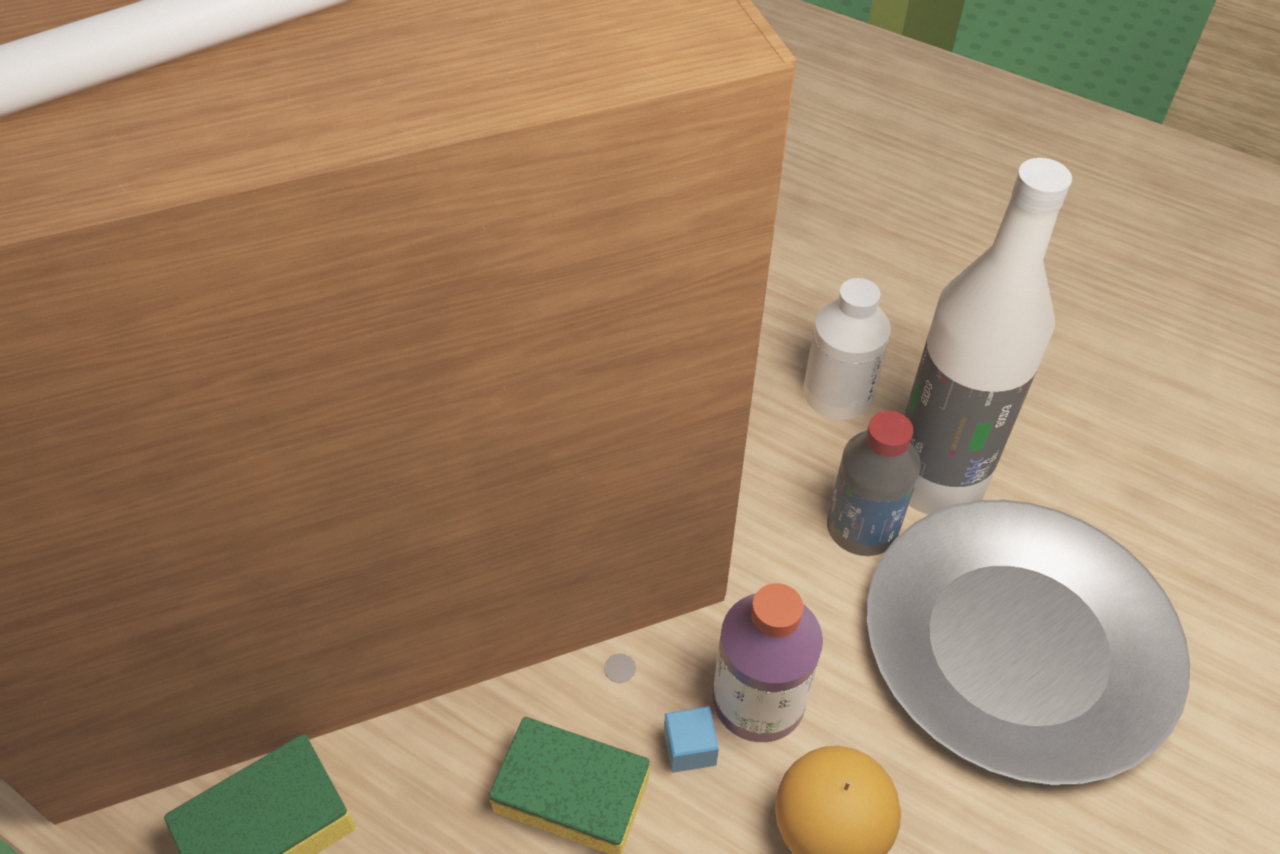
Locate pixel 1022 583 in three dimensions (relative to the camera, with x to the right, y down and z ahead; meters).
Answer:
(0.279, 0.114, 0.853)

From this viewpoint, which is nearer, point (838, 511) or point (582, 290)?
point (582, 290)

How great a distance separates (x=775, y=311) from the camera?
3.364 feet

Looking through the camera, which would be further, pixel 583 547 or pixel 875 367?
pixel 875 367

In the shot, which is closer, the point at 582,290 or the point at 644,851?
the point at 582,290

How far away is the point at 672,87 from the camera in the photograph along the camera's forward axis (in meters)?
0.48

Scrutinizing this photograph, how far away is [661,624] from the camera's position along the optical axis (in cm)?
83.5

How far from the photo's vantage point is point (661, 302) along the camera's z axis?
1.888 ft

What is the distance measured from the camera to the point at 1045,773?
749 mm

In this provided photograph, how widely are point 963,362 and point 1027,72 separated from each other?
2306 millimetres

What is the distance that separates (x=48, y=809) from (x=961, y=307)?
65.4 centimetres

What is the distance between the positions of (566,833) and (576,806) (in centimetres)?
2.1

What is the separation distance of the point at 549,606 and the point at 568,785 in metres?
0.11

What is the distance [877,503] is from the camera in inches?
32.15

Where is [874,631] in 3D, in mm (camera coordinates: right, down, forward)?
(162, 141, 809)

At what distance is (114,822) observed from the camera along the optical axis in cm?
74.4

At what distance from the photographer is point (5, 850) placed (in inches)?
65.00
